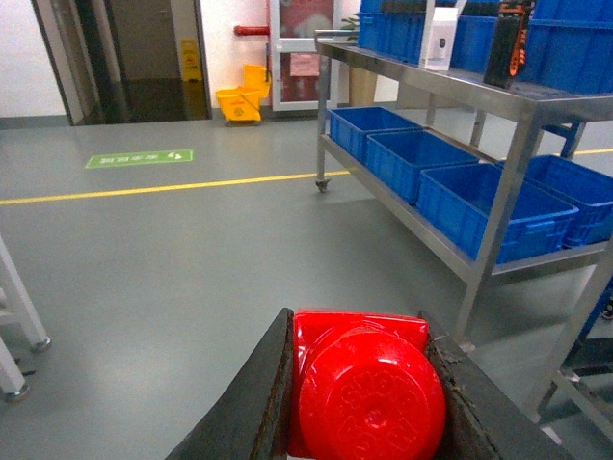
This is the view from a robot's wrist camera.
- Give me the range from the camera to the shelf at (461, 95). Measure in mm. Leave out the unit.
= 1123
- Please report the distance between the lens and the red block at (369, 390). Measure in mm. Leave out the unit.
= 68
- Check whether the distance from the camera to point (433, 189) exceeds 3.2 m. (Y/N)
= N.
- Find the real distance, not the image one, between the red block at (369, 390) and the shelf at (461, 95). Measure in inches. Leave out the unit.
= 47.9
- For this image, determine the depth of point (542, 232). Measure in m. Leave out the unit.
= 1.193
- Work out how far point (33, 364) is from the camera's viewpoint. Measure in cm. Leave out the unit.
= 134.5
